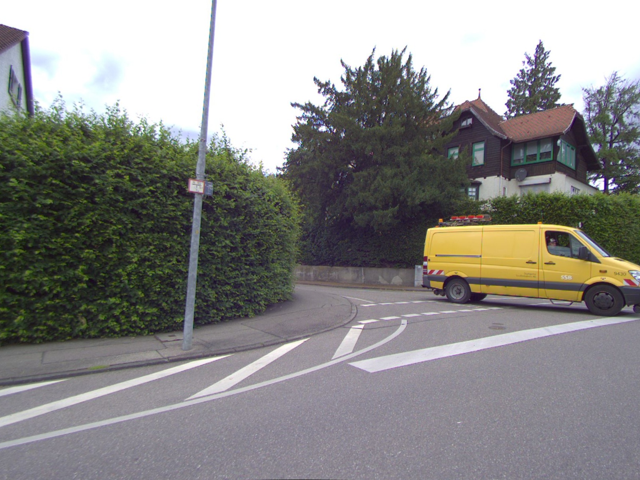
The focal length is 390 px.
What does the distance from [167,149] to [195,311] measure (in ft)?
10.8

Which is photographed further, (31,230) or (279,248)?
(279,248)

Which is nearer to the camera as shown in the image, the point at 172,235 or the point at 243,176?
the point at 172,235

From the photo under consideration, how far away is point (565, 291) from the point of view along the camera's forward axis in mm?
10662

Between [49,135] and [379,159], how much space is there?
16.9 metres

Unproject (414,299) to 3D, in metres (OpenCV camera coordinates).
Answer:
(2.96, 1.81, 12.56)

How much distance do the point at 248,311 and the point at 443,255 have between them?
695cm

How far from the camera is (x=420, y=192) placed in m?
19.0

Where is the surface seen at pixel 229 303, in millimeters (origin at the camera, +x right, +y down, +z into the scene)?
(-1887, 1272, 8150)

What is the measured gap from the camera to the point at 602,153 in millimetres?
38097

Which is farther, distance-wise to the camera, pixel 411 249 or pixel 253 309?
pixel 411 249

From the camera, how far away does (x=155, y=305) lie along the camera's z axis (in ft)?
24.2

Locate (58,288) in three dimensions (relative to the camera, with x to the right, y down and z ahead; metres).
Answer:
(-4.41, 0.78, 6.43)

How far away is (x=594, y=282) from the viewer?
1026 centimetres

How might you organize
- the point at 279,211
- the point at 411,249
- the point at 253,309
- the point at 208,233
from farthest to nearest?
the point at 411,249
the point at 279,211
the point at 253,309
the point at 208,233

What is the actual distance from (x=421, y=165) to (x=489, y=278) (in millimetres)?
10594

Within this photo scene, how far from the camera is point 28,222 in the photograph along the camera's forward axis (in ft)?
20.6

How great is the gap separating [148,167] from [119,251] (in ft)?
5.52

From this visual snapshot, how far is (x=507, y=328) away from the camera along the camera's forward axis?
771 cm

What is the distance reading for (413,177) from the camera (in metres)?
21.2

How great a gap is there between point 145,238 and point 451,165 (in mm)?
18192

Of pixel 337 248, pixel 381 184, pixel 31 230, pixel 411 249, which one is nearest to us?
pixel 31 230

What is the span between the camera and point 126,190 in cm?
701
